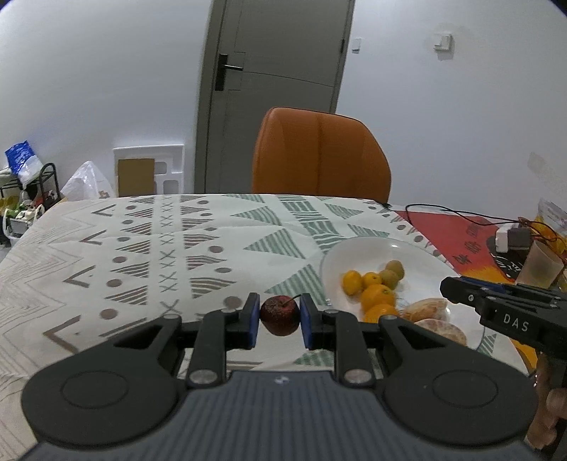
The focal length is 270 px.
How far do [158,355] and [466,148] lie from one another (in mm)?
1084

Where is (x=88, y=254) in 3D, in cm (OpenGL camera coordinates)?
(-25.0, -2.2, -27.4)

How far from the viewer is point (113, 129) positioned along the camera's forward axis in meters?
1.270

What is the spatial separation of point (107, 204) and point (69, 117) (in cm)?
141.3

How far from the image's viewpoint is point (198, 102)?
1365 mm

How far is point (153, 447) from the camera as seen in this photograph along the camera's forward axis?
0.034 m

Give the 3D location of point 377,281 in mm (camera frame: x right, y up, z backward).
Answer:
(109, -50, -284)

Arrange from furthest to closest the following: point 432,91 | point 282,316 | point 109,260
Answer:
point 432,91, point 109,260, point 282,316

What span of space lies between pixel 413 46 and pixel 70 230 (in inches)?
56.26

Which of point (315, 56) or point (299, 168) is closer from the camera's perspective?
point (299, 168)

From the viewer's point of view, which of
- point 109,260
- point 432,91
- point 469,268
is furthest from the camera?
point 432,91

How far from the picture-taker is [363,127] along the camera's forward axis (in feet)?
2.638

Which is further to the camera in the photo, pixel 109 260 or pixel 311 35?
pixel 311 35

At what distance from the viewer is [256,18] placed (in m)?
1.166

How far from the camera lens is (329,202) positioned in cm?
51.9

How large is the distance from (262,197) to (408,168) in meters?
0.906

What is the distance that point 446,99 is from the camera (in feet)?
2.662

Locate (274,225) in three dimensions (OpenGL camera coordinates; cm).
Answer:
(-1.1, 1.8, -40.3)

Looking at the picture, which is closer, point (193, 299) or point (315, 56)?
point (193, 299)

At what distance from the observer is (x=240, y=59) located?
1.293 m

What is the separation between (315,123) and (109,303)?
73.7cm

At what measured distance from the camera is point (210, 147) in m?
1.541

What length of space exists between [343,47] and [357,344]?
6.188 ft
